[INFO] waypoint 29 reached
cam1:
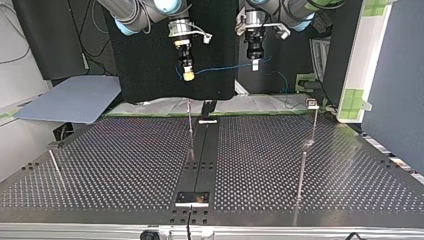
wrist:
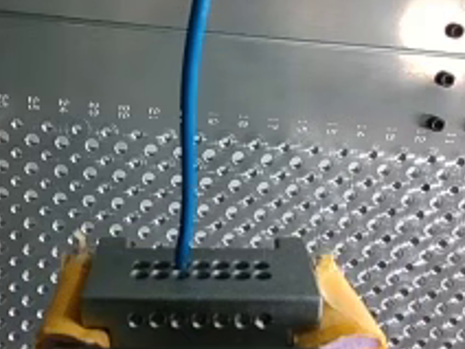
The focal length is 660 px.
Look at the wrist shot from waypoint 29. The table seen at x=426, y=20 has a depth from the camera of 17.0 inches.
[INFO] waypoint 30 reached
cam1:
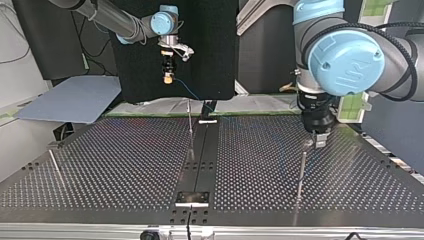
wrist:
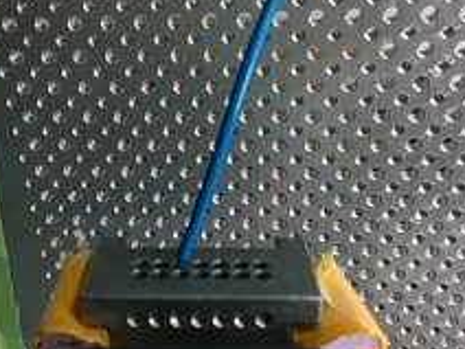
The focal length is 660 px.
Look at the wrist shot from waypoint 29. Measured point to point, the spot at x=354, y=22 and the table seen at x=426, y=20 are 1.8 inches apart.
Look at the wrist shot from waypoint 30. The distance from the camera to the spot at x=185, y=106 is 16.0 inches.
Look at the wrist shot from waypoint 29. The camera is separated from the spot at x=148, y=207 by 18.0 inches.
